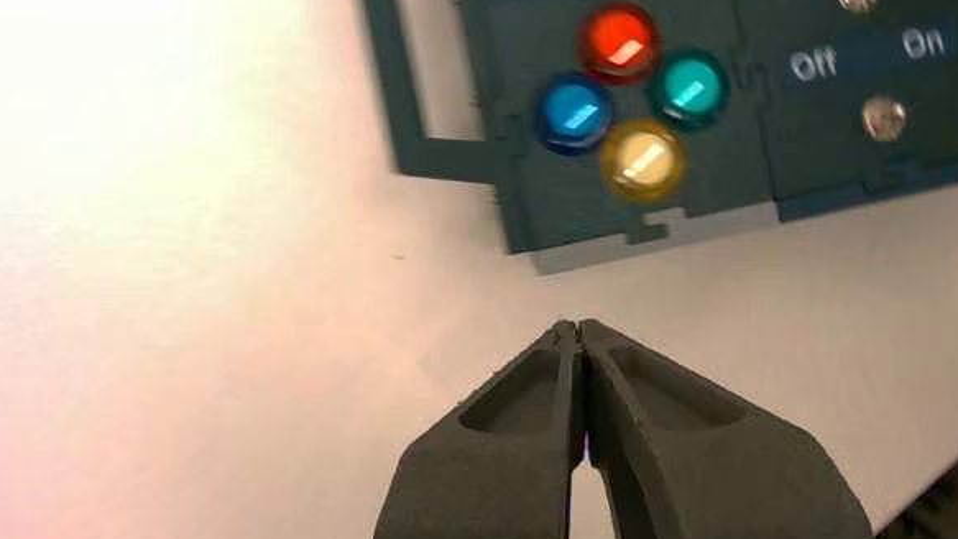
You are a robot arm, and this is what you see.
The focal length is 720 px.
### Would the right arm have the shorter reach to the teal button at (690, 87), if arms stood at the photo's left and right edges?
yes

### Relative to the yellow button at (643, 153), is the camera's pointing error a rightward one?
no

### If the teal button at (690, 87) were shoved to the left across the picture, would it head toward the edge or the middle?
the middle

